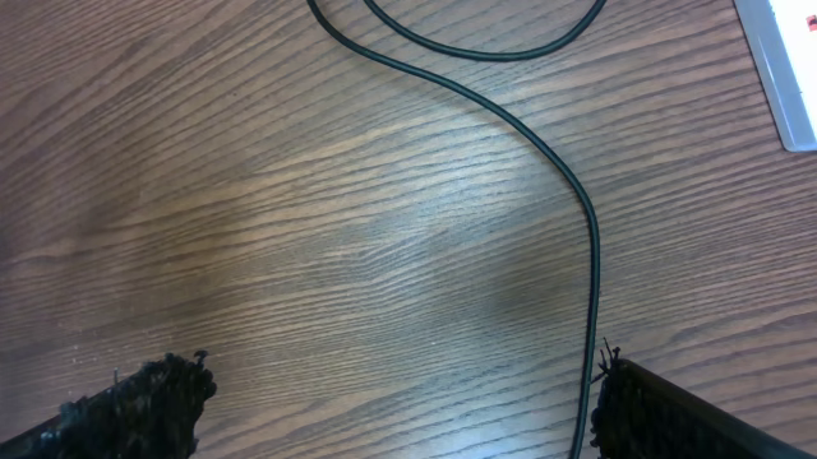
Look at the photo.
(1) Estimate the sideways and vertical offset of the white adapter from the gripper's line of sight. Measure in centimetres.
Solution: 17.8 to the right, 7.9 up
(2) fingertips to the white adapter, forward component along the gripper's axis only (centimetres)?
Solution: 14.9
